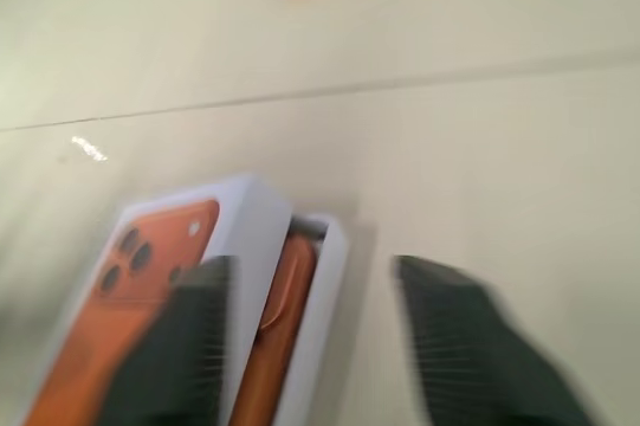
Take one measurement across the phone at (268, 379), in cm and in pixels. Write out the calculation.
Actual size ≈ 1.4 cm
Opposite edges: (243, 372), (284, 384)
Size in pixels = √((284 - 243)² + (384 - 372)²) = 43 px
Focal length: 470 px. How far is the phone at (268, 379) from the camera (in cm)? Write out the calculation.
Depth = focal length · actual size / size in pixels = 470 · 1.4 / 43 = 15.3 cm
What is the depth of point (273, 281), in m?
0.167
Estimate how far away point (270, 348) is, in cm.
15.4
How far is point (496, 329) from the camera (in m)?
0.073
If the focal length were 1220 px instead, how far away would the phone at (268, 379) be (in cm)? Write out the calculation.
Depth = focal length · actual size / size in pixels = 1220 · 1.4 / 43 = 39.7 cm
